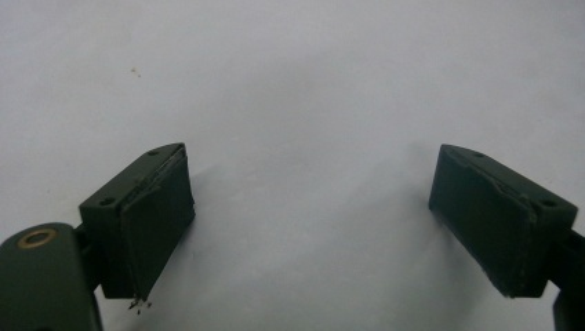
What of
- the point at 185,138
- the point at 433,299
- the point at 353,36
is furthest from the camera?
the point at 353,36

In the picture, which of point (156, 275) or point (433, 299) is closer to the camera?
point (156, 275)

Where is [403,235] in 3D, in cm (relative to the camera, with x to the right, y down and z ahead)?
(3.7, 2.3, 10.0)

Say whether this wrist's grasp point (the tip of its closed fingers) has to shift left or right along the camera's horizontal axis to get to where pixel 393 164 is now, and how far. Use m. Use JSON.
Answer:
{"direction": "right", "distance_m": 0.028}

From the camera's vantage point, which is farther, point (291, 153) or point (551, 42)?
point (551, 42)

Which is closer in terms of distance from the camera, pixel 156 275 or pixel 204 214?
pixel 156 275

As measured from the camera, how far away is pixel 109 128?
0.113 metres

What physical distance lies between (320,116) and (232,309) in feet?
0.245

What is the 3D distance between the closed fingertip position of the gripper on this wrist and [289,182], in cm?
1.3

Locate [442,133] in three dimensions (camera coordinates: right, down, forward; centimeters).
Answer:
(5.8, -1.3, 11.7)

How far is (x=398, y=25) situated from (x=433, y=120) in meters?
0.053

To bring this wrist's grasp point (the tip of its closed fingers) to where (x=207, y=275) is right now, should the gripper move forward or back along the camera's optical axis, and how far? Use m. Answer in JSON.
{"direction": "back", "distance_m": 0.018}

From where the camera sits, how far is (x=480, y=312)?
0.092 m

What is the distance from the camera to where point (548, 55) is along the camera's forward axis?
13.5 centimetres

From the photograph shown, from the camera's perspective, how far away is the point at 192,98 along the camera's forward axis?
0.120 m

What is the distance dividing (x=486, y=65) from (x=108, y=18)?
0.172 metres

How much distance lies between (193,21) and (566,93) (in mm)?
166

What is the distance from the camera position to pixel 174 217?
3.16 inches

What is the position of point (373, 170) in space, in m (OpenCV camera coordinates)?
(0.029, 0.002, 0.109)

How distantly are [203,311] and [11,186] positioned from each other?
0.265ft

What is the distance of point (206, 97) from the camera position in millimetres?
120

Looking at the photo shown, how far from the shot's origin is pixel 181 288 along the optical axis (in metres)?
0.092

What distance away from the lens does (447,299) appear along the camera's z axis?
0.093 meters

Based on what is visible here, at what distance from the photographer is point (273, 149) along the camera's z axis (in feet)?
0.367

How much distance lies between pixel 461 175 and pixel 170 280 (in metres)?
0.090

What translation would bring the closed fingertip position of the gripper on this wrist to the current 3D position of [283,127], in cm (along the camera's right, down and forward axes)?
(-1.3, -1.7, 0.4)

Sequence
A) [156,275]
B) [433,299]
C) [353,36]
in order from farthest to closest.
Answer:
1. [353,36]
2. [433,299]
3. [156,275]
